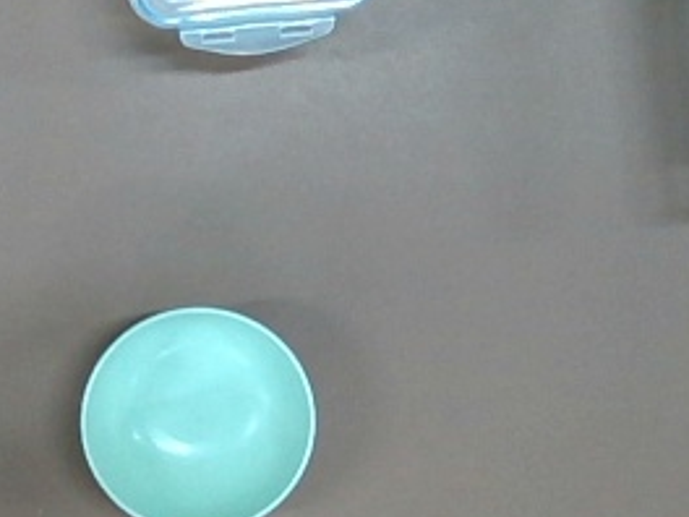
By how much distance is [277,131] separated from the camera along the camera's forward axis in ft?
2.019

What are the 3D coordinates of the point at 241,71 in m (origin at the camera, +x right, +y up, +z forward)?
(-0.063, 0.111, 0.608)

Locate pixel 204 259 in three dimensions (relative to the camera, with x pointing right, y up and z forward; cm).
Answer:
(-8.7, -0.1, 61.7)

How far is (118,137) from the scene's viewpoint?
59.9 cm

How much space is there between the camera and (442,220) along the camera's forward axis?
2.093ft

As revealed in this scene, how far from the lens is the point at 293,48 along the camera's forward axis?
0.614 meters

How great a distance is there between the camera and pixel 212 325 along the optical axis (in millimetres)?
600

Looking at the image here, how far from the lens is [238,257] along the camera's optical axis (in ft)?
2.035

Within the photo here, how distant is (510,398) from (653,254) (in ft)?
0.406

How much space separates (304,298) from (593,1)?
0.247 m

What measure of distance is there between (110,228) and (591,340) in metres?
0.305

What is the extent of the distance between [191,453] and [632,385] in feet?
0.916

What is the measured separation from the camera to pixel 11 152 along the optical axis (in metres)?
0.588

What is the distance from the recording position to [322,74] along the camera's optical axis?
616 millimetres

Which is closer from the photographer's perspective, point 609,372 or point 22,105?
point 22,105

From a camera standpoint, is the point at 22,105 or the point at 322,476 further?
the point at 322,476

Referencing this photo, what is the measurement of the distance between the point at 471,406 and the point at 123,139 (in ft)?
0.892

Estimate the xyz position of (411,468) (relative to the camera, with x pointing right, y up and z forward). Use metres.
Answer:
(0.040, -0.133, 0.647)

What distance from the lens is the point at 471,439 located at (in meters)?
0.652

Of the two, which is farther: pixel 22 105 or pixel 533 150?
pixel 533 150

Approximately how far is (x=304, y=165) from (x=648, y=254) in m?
0.219
